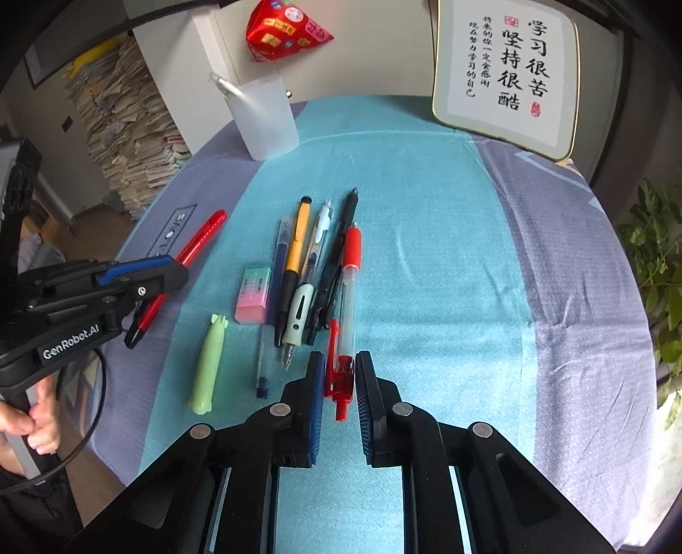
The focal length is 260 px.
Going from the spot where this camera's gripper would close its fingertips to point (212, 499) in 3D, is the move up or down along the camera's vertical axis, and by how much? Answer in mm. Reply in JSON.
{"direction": "down", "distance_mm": 20}

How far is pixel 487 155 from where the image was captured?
0.23m

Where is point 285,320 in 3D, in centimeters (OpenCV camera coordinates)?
(-3.3, 1.8, 15.8)

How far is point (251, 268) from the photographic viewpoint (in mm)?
194

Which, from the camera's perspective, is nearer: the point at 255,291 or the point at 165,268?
the point at 165,268

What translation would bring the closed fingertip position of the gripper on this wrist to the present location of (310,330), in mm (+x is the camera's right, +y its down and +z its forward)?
(-18, -14, 23)

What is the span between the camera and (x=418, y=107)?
1.030 feet

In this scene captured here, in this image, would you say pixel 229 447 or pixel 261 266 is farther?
pixel 261 266

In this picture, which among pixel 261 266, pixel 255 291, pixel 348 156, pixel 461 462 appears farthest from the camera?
pixel 348 156

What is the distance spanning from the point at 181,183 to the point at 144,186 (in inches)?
45.00

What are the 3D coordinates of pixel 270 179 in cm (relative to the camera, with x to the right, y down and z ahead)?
(-7.4, -12.0, 25.7)

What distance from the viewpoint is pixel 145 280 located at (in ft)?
0.41

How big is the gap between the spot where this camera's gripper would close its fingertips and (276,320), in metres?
0.05

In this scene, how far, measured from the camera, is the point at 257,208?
0.23 metres

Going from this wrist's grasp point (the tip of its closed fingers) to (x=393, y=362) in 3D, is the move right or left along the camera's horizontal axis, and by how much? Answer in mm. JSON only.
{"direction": "right", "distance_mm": 29}

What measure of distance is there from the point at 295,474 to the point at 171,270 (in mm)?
141

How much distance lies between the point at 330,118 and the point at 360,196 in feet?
0.68

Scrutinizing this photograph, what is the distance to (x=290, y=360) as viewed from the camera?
0.15 metres

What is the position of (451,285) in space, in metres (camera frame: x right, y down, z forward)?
(0.072, -0.004, 0.158)

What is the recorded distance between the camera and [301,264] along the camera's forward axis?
0.597ft

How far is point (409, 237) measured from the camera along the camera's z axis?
0.18 m

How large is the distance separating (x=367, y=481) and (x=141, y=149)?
4.449 ft

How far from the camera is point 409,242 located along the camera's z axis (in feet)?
0.60

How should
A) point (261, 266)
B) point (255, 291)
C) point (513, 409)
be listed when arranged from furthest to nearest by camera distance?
point (261, 266), point (255, 291), point (513, 409)

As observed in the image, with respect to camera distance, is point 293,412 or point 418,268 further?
point 418,268

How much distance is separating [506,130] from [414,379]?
310mm

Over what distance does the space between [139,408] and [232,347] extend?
101 mm
